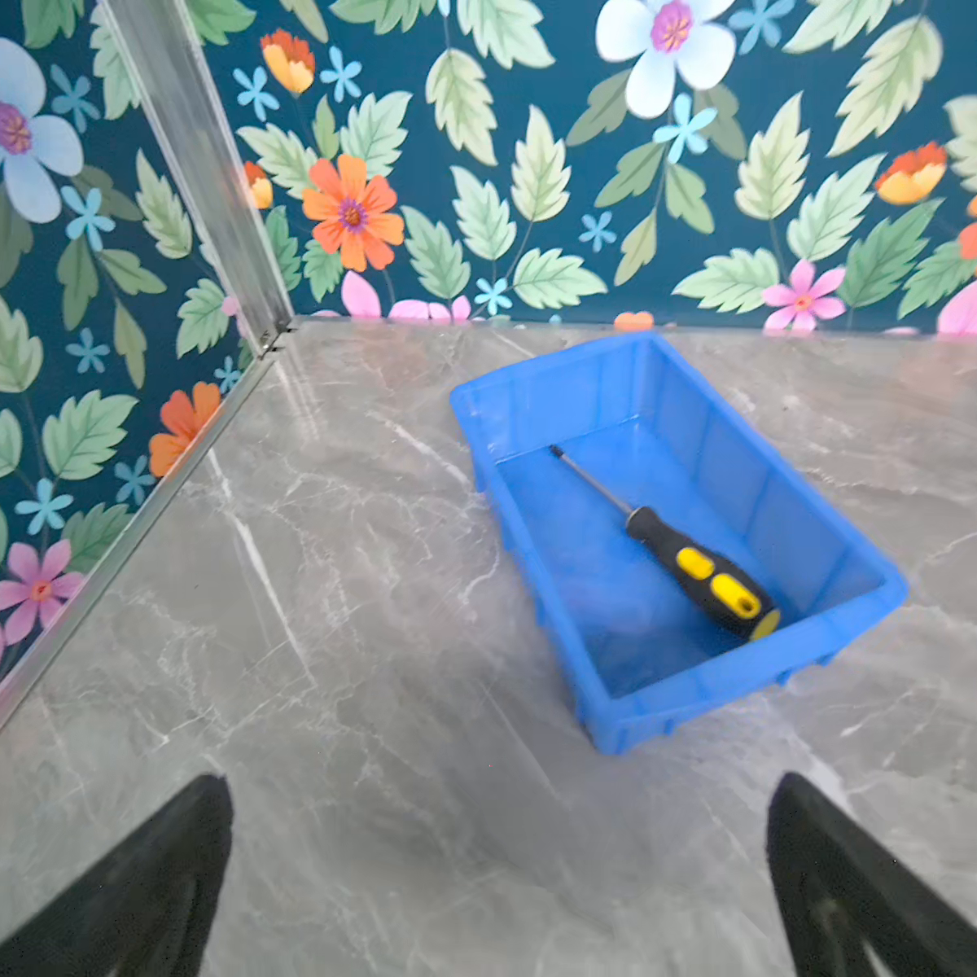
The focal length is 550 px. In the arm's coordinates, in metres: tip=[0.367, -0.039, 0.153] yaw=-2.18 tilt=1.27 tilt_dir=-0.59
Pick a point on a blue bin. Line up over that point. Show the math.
Blue bin: at (611, 398)
Where the gripper would land: (532, 958)
Error right in the image ≈ 0.064 m
Error up in the image ≈ 0.259 m
Image right, in the arm's axes = (cos(yaw), sin(yaw)) = (cos(-2.18), sin(-2.18)) = (-0.572, -0.820)
Image up, in the arm's axes = (-sin(yaw), cos(yaw)) = (0.820, -0.572)
Move = error right × image right + error up × image up = 0.064 × (-0.572, -0.820) + 0.259 × (0.820, -0.572) = (0.176, -0.201) m
Goal = tip + move = (0.367, -0.039) + (0.176, -0.201) = (0.543, -0.240) m
Distance to move = √(0.176² + (-0.201)²) = 0.267 m
Lined up before the move (within 0.02 m)? 0.267 ≥ 0.02, so no
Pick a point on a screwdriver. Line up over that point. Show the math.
Screwdriver: at (720, 588)
Where the gripper would land: (532, 958)
Error right in the image ≈ 0.095 m
Error up in the image ≈ 0.122 m
Image right, in the arm's axes = (cos(yaw), sin(yaw)) = (cos(-2.18), sin(-2.18)) = (-0.572, -0.820)
Image up, in the arm's axes = (-sin(yaw), cos(yaw)) = (0.820, -0.572)
Move = error right × image right + error up × image up = 0.095 × (-0.572, -0.820) + 0.122 × (0.820, -0.572) = (0.046, -0.148) m
Goal = tip + move = (0.367, -0.039) + (0.046, -0.148) = (0.413, -0.187) m
Distance to move = √(0.046² + (-0.148)²) = 0.155 m
Lined up before the move (within 0.02 m)? 0.155 ≥ 0.02, so no
